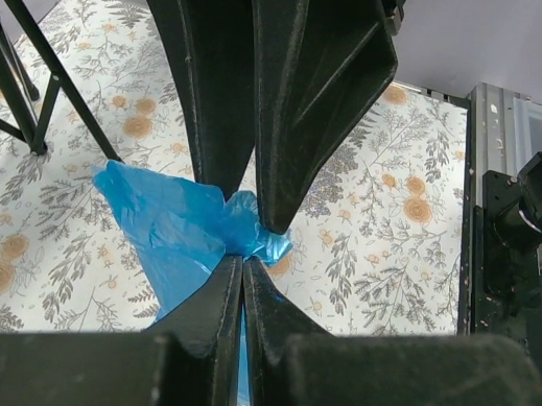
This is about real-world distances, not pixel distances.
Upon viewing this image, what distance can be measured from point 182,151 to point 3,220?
0.235 meters

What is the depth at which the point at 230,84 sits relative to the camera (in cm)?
15.3

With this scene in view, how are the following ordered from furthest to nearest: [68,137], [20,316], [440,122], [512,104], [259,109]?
1. [512,104]
2. [440,122]
3. [68,137]
4. [20,316]
5. [259,109]

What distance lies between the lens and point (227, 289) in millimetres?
103

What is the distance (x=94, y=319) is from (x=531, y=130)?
0.717m

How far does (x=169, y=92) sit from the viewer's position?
1.998 ft

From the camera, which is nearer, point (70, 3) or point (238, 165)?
point (238, 165)

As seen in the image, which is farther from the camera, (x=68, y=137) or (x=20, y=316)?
(x=68, y=137)

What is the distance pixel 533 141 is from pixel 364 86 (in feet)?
2.164

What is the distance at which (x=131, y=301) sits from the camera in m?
0.443

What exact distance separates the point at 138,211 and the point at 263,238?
4.9 centimetres

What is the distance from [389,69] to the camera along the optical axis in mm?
156

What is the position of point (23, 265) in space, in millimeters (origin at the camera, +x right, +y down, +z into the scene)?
(-279, 71, 441)

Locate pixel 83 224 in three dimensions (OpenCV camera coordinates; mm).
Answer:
(-226, 26, 478)

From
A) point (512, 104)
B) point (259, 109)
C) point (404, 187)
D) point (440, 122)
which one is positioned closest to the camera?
point (259, 109)

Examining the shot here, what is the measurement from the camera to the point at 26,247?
0.453 m

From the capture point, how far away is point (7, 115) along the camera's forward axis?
1.773 feet

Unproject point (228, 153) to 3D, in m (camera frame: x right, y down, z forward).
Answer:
(-0.017, -0.019, 0.157)

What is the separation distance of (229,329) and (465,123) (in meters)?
0.698

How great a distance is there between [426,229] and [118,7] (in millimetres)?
609

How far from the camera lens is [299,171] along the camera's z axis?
14.3 centimetres

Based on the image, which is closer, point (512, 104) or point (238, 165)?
point (238, 165)

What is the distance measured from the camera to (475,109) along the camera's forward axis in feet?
2.314
